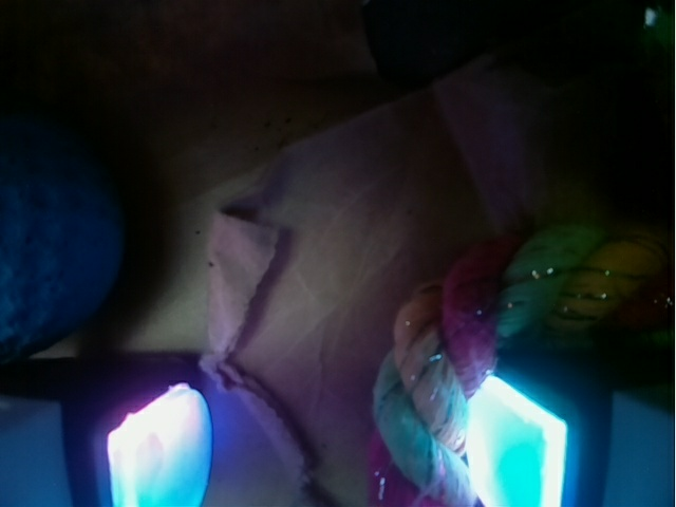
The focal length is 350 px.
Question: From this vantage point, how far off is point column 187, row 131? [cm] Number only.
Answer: 6.1

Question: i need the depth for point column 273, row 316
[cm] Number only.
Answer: 5.9

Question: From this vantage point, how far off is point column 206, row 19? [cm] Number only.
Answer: 5.5

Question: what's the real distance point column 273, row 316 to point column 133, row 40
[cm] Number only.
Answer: 5.2

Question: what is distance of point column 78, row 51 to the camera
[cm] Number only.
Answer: 5.5

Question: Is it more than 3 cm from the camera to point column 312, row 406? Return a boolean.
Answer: True

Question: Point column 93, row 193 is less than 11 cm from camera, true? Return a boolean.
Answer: True

